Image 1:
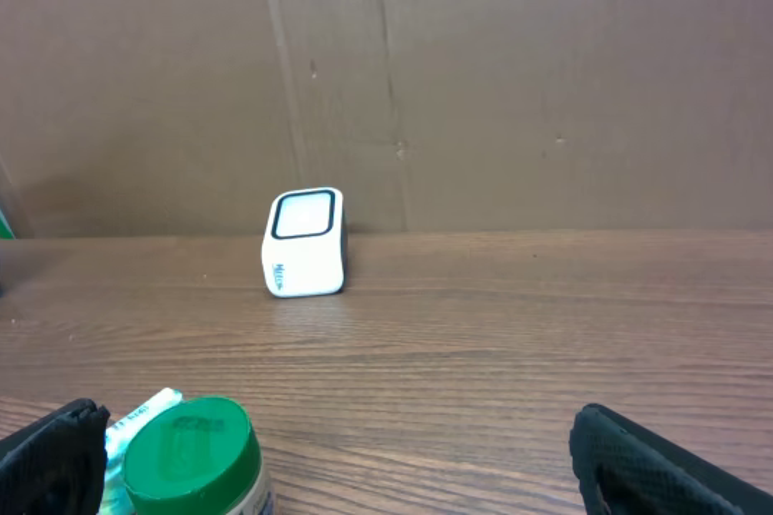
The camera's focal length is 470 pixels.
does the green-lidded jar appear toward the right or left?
left
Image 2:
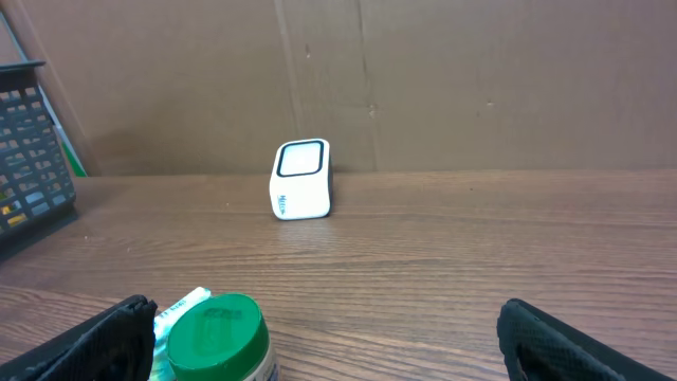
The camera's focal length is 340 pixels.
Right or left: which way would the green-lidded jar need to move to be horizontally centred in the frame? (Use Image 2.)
right
